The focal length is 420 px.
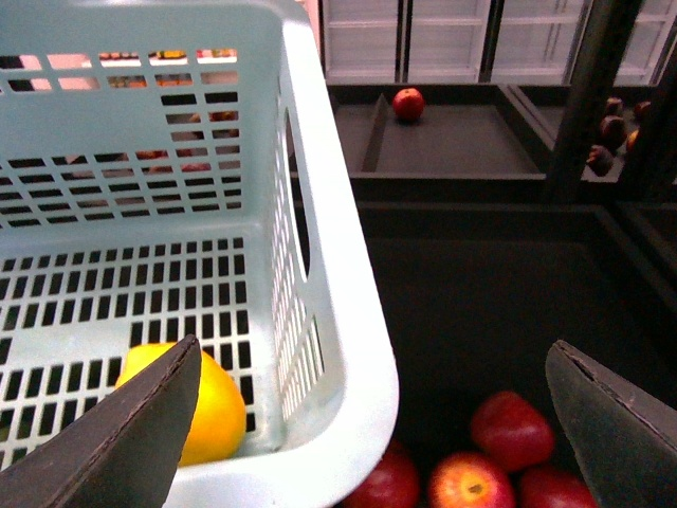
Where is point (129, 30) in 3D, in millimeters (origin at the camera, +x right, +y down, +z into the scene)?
(-123, -135, 245)

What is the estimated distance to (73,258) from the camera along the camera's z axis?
0.363 metres

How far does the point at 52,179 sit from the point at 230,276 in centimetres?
15.4

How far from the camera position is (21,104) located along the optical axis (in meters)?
0.268

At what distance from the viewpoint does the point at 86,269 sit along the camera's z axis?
1.165ft

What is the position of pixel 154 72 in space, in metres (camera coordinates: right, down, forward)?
(-0.117, -0.119, 0.266)

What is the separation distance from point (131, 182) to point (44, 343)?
14.0 cm

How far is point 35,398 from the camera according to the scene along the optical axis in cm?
29.5

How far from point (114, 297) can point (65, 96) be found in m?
0.155

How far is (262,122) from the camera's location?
30.2 cm

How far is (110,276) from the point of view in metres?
0.356

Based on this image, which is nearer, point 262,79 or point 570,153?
point 262,79

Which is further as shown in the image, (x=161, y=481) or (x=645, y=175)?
(x=645, y=175)

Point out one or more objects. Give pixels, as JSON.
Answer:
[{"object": "lemon", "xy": [213, 406]}]

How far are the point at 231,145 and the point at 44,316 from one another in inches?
8.02

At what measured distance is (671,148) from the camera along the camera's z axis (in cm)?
73.9

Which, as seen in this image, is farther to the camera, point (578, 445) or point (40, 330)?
point (40, 330)

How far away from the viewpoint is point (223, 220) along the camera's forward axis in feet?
1.248
